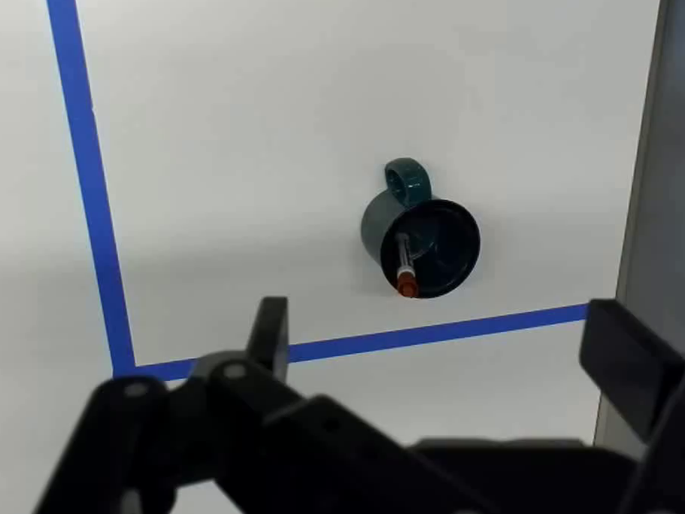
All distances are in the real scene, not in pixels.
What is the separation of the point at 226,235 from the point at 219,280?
5.1 centimetres

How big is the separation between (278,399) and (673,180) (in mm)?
1259

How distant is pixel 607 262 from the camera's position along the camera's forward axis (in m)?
0.712

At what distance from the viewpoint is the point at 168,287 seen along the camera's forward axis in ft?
1.908

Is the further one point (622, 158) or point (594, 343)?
point (622, 158)

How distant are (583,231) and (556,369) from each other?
0.195 meters

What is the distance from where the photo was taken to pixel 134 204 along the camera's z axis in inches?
21.40

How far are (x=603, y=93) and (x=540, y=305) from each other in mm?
263

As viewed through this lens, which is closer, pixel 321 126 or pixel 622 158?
pixel 321 126

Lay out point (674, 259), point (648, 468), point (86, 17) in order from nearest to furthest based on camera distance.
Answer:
1. point (648, 468)
2. point (86, 17)
3. point (674, 259)

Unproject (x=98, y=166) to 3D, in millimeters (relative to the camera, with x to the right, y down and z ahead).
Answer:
(-234, -87, 523)

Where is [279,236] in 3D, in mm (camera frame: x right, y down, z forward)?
(-68, -22, 592)

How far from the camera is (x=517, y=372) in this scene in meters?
0.740

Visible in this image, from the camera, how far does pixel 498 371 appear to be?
730 mm

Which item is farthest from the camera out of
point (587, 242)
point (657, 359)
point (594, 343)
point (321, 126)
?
point (587, 242)

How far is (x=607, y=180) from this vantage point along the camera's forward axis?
66.9cm

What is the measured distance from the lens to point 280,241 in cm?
59.5

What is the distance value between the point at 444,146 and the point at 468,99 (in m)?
0.054

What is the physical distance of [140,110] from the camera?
51.5 cm

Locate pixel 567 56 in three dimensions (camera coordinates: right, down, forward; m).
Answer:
(0.243, -0.217, 0.603)

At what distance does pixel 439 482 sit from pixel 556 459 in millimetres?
29

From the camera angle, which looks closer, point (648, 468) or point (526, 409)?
point (648, 468)

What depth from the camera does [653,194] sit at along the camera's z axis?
3.926 feet
